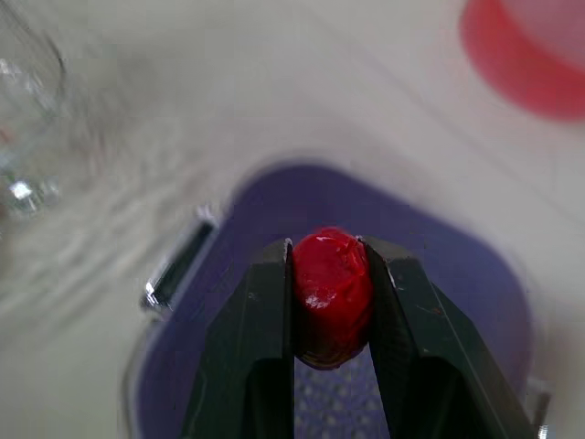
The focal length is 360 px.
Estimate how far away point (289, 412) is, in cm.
6.3
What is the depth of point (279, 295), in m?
0.067
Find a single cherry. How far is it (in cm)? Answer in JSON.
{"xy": [331, 294], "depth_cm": 7.4}
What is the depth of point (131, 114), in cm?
24.5
